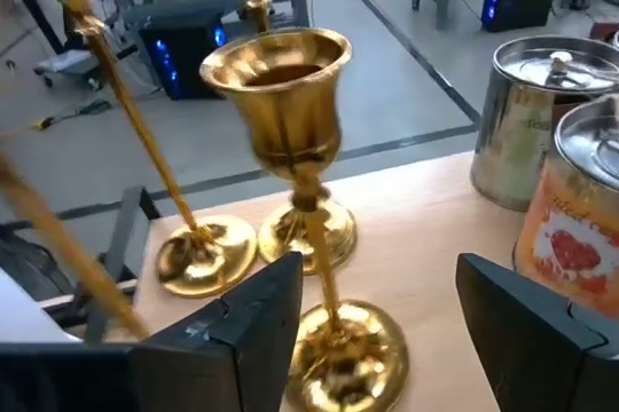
The tins seen at (618, 206) lies to the gripper's right.
